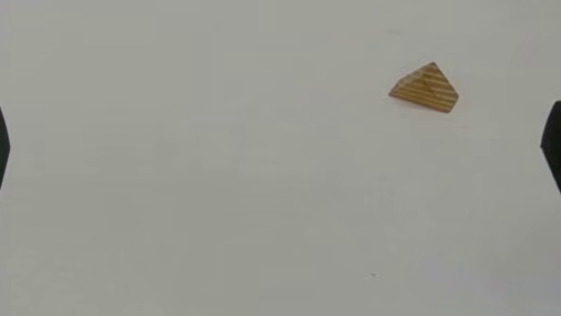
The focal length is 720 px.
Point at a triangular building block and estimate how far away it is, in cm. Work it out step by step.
Position in the image: (426, 89)
Edges: (403, 77), (458, 95)
Size in the image = sqrt((458 - 403)^2 + (95 - 77)^2) = 58 px
Real size: about 4.3 cm
Distance from the camera = focal length * real size / size in the image = 720 * 4.3 / 58 = 53.4 cm
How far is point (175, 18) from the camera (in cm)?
64.2
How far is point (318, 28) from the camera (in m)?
0.622
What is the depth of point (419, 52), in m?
0.590
